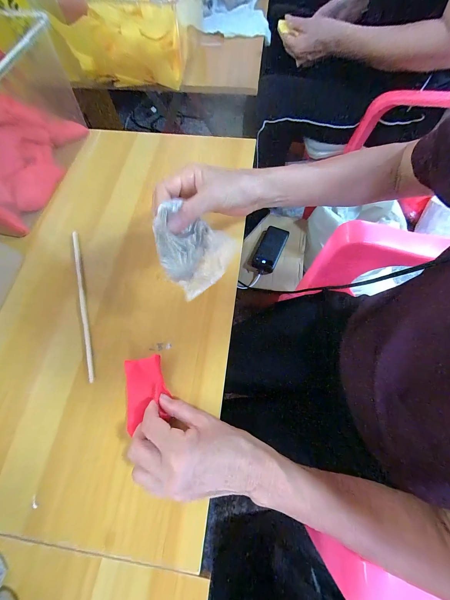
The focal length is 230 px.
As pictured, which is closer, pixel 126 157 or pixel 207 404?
pixel 207 404

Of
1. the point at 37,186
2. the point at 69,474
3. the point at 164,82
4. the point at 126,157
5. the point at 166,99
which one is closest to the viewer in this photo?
the point at 69,474

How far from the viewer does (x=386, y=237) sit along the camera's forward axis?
1.308 ft

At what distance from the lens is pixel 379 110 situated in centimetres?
57.4

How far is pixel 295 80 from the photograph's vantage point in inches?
22.92

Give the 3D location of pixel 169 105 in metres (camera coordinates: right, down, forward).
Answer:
(-0.150, -0.524, 0.629)

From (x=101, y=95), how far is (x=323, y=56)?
0.553m

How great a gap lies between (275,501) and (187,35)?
97.9cm

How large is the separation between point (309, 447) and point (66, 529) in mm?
291

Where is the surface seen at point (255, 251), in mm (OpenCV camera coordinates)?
(99, -154, 744)

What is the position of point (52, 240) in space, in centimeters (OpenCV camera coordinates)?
(-28.1, -9.6, 38.0)

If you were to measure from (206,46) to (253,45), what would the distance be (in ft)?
0.424

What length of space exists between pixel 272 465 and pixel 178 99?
0.795 m

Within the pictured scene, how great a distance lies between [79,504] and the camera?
24.6 centimetres

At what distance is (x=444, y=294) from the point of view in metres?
0.315

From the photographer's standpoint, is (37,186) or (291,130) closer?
(37,186)

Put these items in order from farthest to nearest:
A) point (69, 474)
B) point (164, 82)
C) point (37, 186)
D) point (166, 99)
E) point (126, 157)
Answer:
point (166, 99) > point (164, 82) > point (126, 157) > point (37, 186) > point (69, 474)

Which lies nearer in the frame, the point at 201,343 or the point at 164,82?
the point at 201,343

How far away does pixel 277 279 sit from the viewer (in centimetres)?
72.1

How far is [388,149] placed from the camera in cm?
29.9

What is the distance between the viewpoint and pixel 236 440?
8.55 inches

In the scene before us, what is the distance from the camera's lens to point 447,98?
53.6 centimetres

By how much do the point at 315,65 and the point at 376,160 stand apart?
0.467 m
